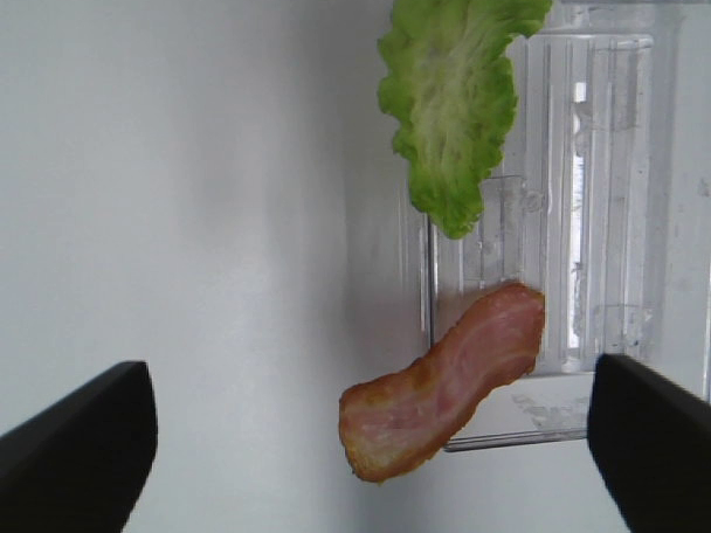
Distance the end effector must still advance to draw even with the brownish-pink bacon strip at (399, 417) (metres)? about 0.086 m
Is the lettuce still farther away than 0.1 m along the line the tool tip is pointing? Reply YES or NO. YES
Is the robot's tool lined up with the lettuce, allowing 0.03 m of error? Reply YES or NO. NO
